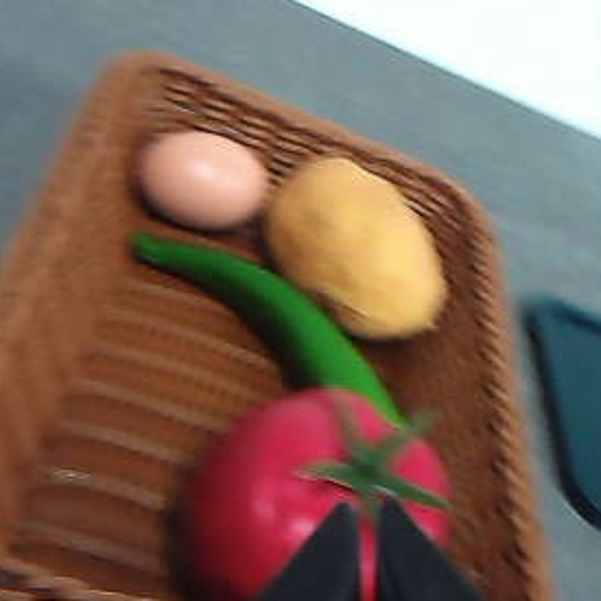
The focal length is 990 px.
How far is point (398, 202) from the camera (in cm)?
44.2
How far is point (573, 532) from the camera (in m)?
0.448
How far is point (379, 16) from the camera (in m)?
0.749
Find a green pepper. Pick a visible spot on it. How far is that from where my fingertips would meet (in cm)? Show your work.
Where the fingertips would meet: pixel (376, 530), depth ≈ 12.3 cm
Green pepper: pixel (276, 311), depth ≈ 40.6 cm
Ahead = object depth - fingertip depth = 40.6 - 12.3 = 28.3 cm
Right of the fingertips ≈ -3.9 cm
Down from the fingertips ≈ -2.2 cm
Total distance = √(ahead² + right² + down²) = √(28.3² + (-3.9)² + (-2.2)²) = 28.7 cm
